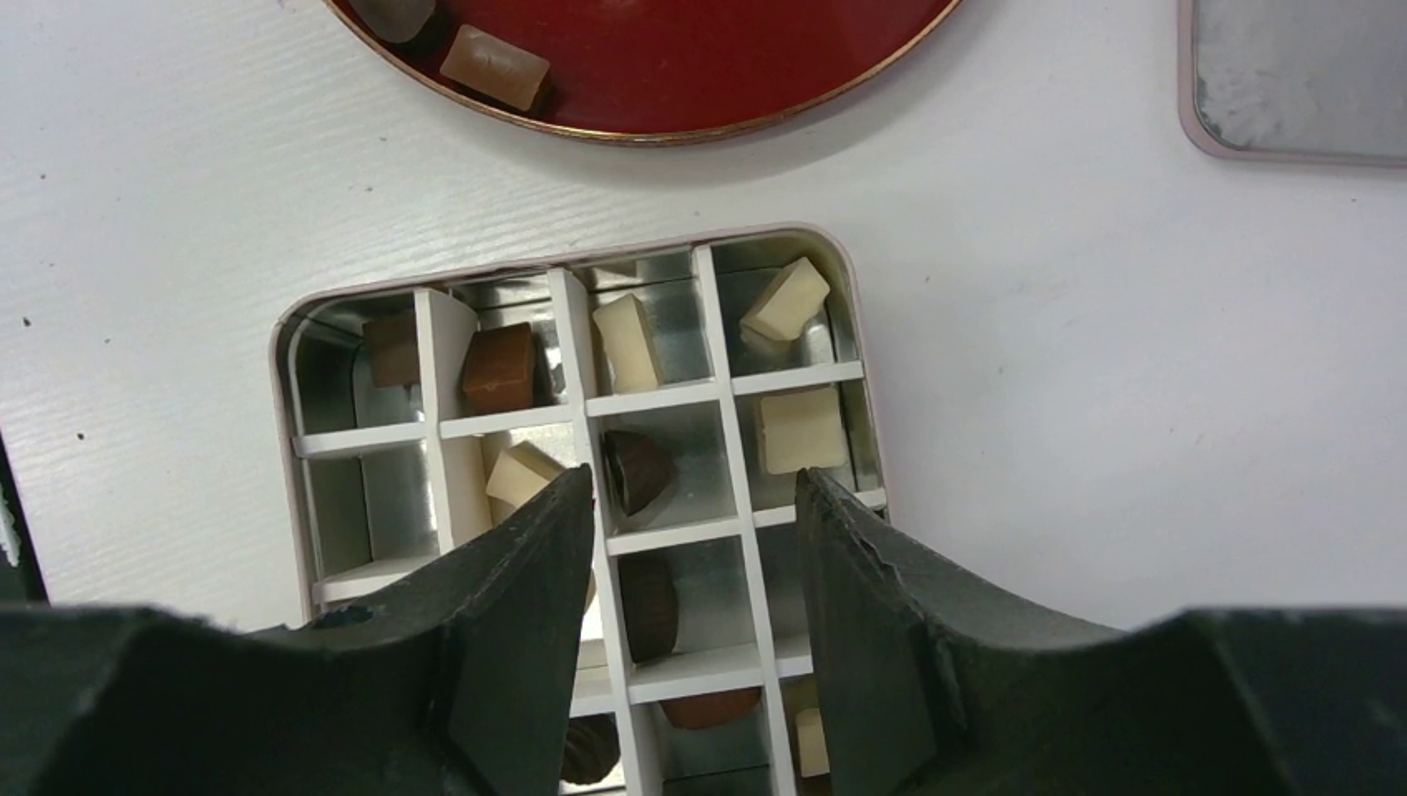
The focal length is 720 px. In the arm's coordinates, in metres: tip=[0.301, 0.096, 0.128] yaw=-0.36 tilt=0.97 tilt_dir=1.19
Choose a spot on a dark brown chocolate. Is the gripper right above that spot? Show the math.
Dark brown chocolate: at (500, 360)
Going straight down, the gripper lands at: (687, 472)
Error right in the picture ≈ -0.063 m
Error up in the picture ≈ 0.038 m
Picture right, in the arm's axes = (cos(yaw), sin(yaw)) = (cos(-0.36), sin(-0.36)) = (0.936, -0.352)
Picture up, in the arm's axes = (-sin(yaw), cos(yaw)) = (0.352, 0.936)
Move = error right × picture right + error up × picture up = -0.063 × (0.936, -0.352) + 0.038 × (0.352, 0.936) = (-0.046, 0.058) m
New position = tip + move = (0.301, 0.096) + (-0.046, 0.058) = (0.255, 0.154) m
Distance to move = √((-0.046)² + 0.058²) = 0.074 m
Lined up (within 0.02 m)? 0.074 ≥ 0.02, so no
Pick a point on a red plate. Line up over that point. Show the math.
Red plate: at (676, 70)
Going straight down, the gripper lands at: (687, 472)
Error right in the picture ≈ -0.004 m
Error up in the picture ≈ 0.155 m
Picture right, in the arm's axes = (cos(yaw), sin(yaw)) = (cos(-0.36), sin(-0.36)) = (0.936, -0.352)
Picture up, in the arm's axes = (-sin(yaw), cos(yaw)) = (0.352, 0.936)
Move = error right × picture right + error up × picture up = -0.004 × (0.936, -0.352) + 0.155 × (0.352, 0.936) = (0.051, 0.146) m
New position = tip + move = (0.301, 0.096) + (0.051, 0.146) = (0.352, 0.242) m
Distance to move = √(0.051² + 0.146²) = 0.155 m
Already lined up (within 0.02 m)? 0.155 ≥ 0.02, so no
